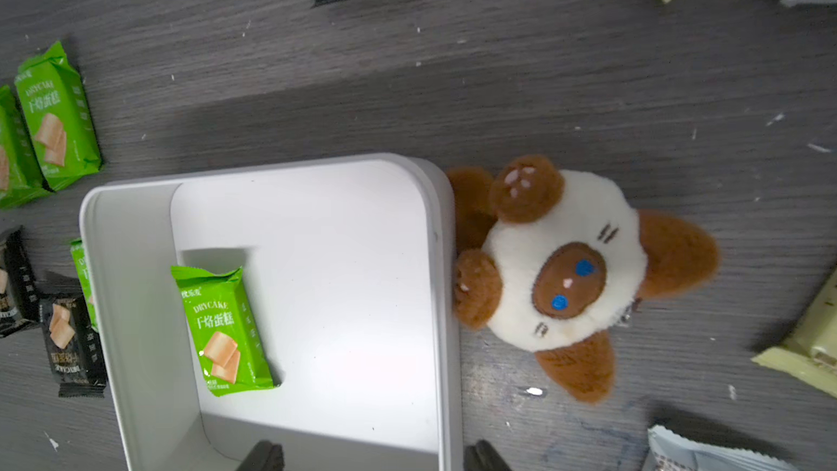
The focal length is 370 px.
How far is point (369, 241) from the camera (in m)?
0.200
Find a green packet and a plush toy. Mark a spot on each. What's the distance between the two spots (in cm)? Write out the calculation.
Green packet: pixel (227, 340), depth ≈ 22.1 cm
Plush toy: pixel (562, 255), depth ≈ 14.0 cm
Offset in the image plane ≈ 17.1 cm
Depth offset = 22.1 - 14.0 = 8.1 cm
Total distance = sqrt(offset in the image plane^2 + depth offset^2) = sqrt(17.1^2 + 8.1^2) = 18.9 cm
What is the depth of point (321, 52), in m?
0.195
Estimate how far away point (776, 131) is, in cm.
14.1
